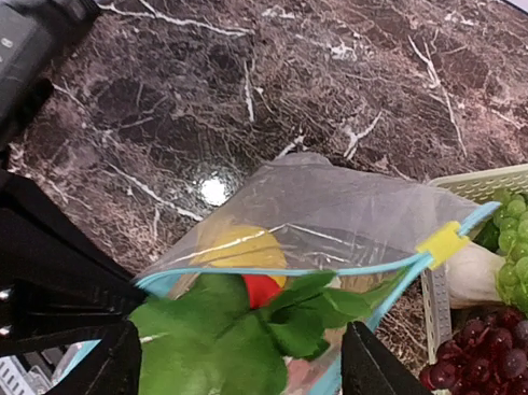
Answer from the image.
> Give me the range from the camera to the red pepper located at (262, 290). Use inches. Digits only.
4.9
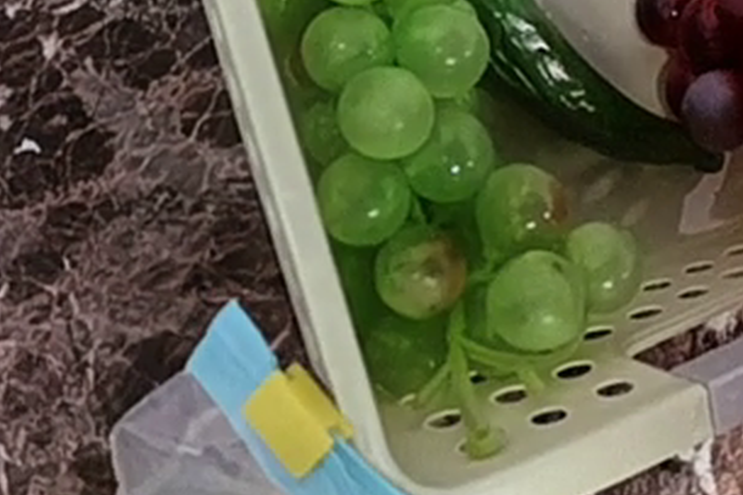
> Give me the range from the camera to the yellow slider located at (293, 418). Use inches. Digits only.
4.7
